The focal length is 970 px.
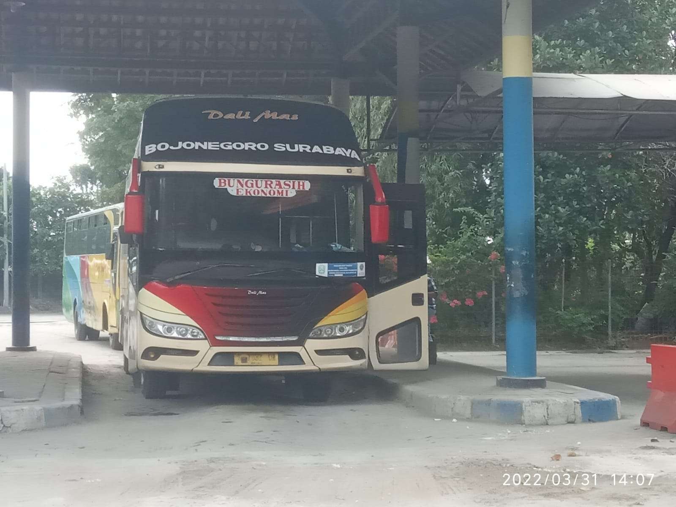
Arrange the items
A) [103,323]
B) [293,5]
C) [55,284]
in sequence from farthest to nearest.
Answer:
[55,284] > [103,323] > [293,5]

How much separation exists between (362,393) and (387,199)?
2.76 m

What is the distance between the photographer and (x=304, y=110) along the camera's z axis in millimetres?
12070

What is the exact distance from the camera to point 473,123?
809 inches

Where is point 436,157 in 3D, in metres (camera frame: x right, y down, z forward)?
(2.75, -2.69, 27.03)

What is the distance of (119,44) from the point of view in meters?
18.1

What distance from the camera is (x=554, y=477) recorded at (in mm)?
7227

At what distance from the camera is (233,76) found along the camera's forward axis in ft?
65.6

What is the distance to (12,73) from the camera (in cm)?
1819

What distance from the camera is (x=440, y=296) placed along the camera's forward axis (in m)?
22.8

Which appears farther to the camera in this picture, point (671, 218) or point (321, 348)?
point (671, 218)

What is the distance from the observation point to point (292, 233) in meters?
11.0

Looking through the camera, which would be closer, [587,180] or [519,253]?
[519,253]

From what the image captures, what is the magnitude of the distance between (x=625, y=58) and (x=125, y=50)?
1321 cm

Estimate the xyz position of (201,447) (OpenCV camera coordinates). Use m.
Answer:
(-1.24, 1.76, 8.75)

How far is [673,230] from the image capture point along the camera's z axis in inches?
1040

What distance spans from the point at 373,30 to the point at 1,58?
7.23 meters

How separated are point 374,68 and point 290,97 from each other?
5794 mm

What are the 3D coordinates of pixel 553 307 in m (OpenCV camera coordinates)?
(5.24, 1.31, 23.50)

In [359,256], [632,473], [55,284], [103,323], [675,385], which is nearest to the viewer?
[632,473]

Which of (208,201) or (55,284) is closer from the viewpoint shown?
(208,201)

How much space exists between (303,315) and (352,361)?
815mm

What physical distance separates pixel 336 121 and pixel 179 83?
9150 mm
